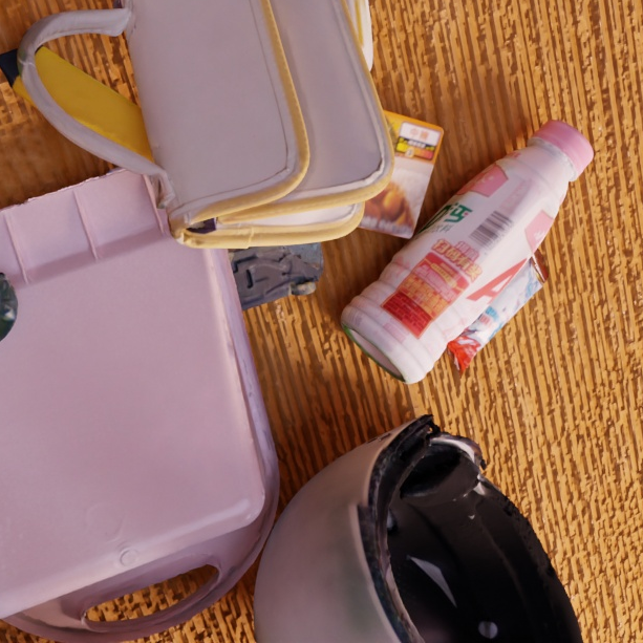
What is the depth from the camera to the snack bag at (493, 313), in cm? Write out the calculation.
Edge pixels: (543, 264), (454, 360)
Physical size parallel to the image plane ≈ 9.1 cm
Size in the image = √((543 − 454)² + (360 − 264)²) = 131 px
Focal length ≈ 960 px
Distance from the camera = focal length × physical size ÷ size in the image = 960 × 9.1 ÷ 131 = 66.7 cm
